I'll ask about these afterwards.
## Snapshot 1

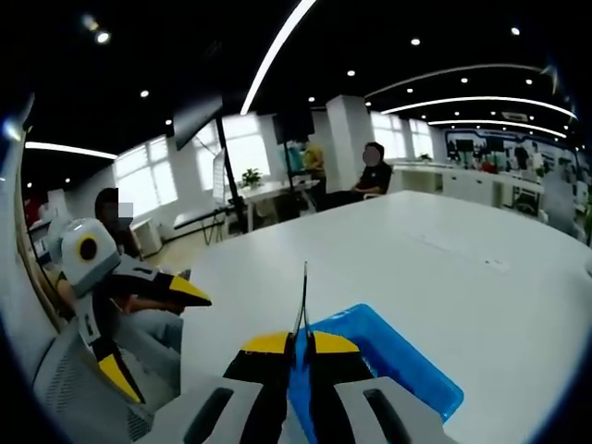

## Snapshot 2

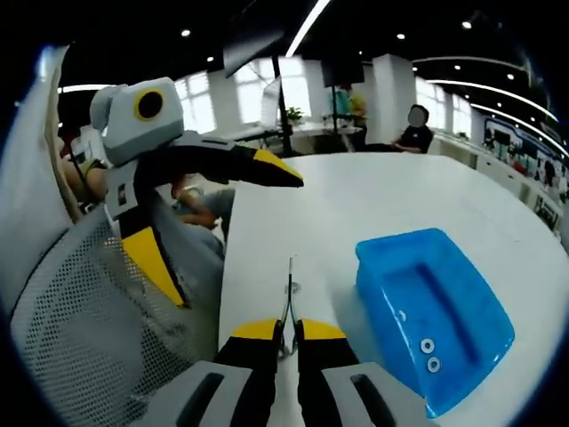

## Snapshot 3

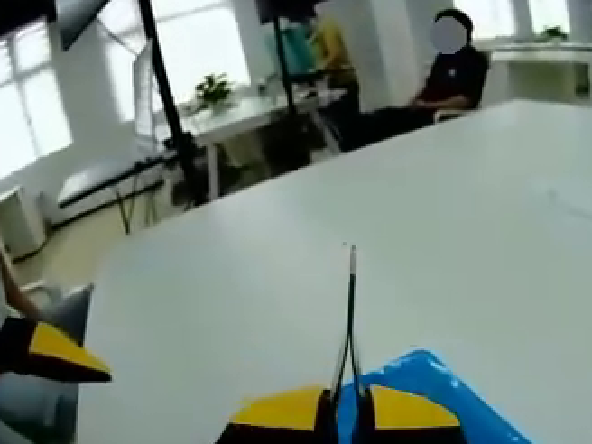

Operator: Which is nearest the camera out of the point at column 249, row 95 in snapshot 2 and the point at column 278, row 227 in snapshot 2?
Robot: the point at column 278, row 227 in snapshot 2
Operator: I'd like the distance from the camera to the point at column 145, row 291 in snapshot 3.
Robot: 47.2 centimetres
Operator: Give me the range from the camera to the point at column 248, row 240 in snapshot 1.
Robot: 67.5 centimetres
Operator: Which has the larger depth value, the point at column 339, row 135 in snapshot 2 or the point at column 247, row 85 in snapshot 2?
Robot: the point at column 247, row 85 in snapshot 2
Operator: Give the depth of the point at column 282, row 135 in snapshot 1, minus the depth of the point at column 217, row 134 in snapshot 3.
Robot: -31.8 centimetres
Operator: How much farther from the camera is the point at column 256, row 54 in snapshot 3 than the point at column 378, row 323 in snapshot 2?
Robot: 401.7 centimetres
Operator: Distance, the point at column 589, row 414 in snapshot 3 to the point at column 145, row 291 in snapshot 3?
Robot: 48.8 centimetres
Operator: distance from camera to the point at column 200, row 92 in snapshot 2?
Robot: 308.9 centimetres
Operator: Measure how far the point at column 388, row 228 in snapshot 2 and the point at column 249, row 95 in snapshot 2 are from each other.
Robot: 434.7 centimetres
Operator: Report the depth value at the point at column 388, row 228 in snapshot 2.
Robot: 27.3 centimetres
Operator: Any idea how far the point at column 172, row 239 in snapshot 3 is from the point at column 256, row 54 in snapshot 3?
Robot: 404.8 centimetres
